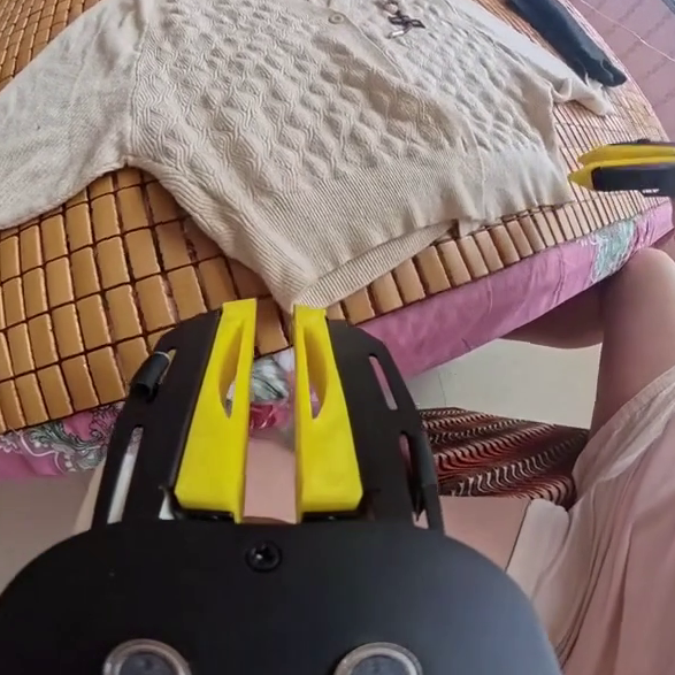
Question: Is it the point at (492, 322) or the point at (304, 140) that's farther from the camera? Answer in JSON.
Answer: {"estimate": "point at (492, 322)"}

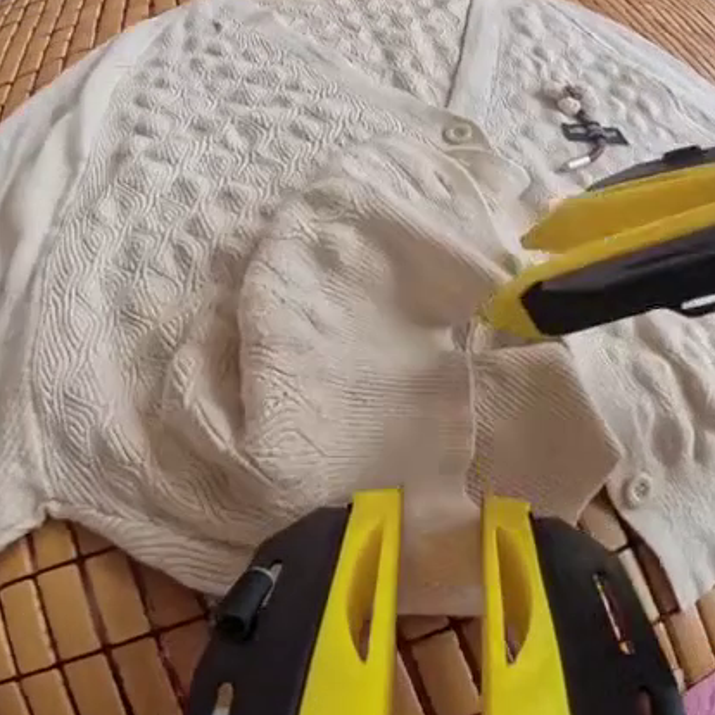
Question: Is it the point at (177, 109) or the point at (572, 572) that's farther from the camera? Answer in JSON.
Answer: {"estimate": "point at (177, 109)"}

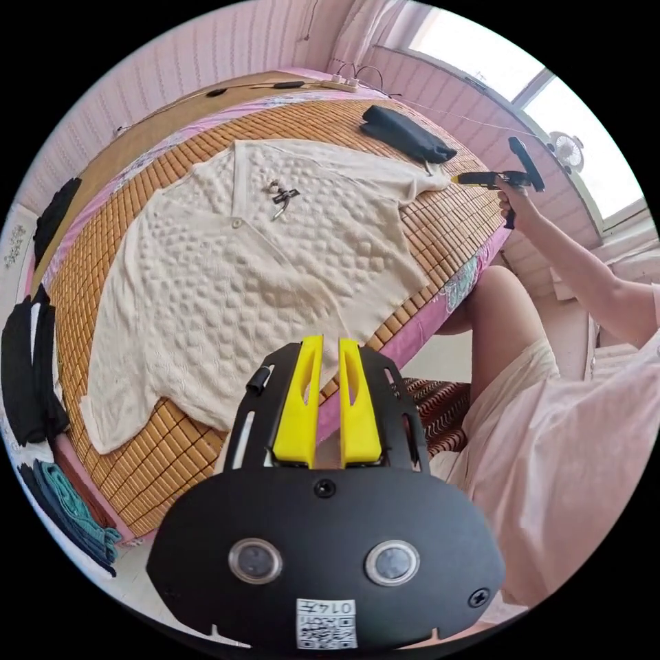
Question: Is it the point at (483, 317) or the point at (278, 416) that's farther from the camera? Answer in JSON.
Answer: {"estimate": "point at (483, 317)"}

